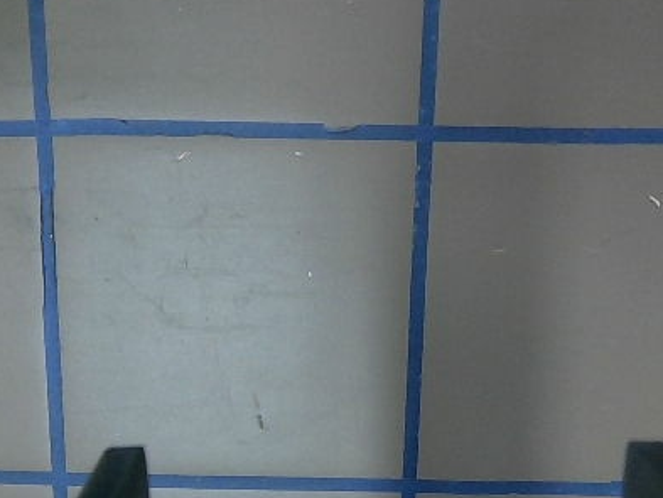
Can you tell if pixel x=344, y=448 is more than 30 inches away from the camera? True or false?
false
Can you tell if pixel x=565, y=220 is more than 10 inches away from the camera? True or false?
true
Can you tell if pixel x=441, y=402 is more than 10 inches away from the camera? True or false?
true
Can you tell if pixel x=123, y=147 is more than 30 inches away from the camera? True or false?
false
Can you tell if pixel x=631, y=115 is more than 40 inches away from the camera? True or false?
false
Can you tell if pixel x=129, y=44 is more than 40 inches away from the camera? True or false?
false
